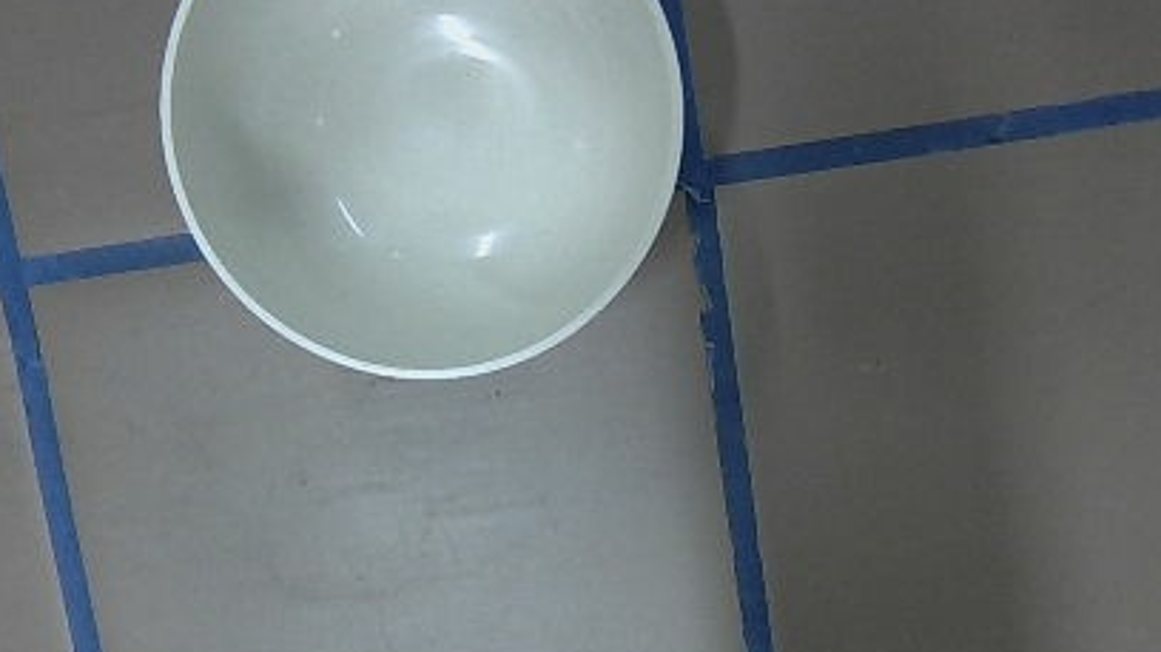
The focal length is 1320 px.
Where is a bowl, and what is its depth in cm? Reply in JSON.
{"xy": [419, 95], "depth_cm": 44.8}
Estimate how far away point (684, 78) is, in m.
0.442
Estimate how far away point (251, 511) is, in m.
0.468
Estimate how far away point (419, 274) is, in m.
0.455
